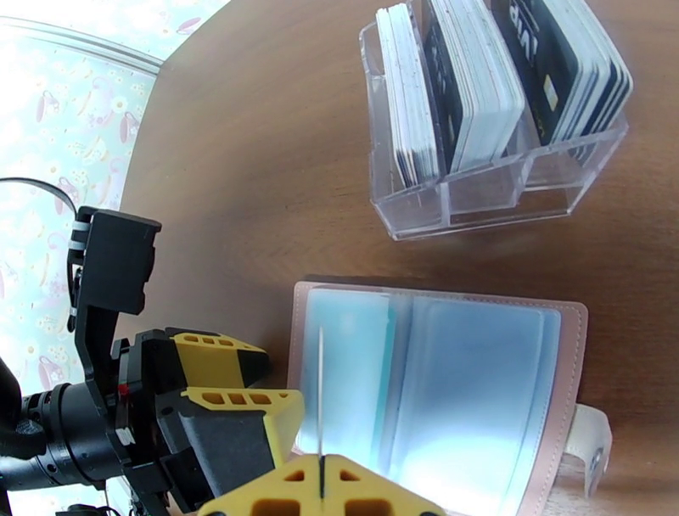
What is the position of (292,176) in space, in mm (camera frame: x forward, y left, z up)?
(237, 27, 72)

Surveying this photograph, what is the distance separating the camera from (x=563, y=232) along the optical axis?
0.418ft

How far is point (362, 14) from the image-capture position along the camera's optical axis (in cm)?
21.1

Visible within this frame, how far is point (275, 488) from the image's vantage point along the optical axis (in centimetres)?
6.9

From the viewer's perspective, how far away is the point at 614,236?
11.1 cm

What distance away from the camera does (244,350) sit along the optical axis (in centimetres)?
21.7

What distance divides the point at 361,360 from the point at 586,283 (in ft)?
0.39

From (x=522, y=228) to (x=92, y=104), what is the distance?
2.299ft

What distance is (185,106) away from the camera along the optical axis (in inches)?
15.25

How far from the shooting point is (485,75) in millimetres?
89

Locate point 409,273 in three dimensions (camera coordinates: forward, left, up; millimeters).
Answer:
(175, -38, 4)

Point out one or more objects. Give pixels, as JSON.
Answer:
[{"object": "clear slotted plastic rack", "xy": [484, 187]}]

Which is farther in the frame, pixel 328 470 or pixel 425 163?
pixel 425 163

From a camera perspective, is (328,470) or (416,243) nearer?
(328,470)

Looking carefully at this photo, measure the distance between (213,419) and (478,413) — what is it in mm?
114

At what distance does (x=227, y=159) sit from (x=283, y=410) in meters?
0.23

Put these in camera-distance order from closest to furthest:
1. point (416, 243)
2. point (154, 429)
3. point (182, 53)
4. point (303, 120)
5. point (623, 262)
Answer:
point (623, 262), point (154, 429), point (416, 243), point (303, 120), point (182, 53)

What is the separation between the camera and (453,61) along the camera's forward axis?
0.10m
